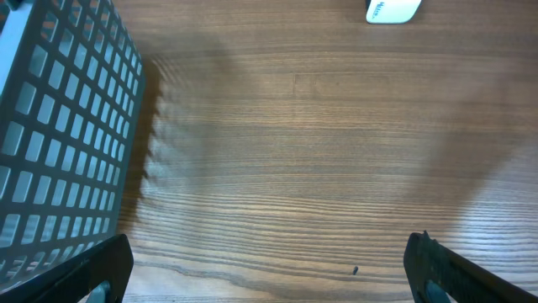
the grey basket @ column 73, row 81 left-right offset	left 206 millimeters
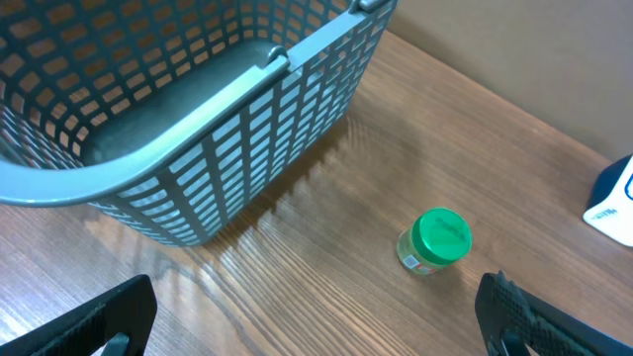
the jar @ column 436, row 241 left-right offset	right 140 millimeters
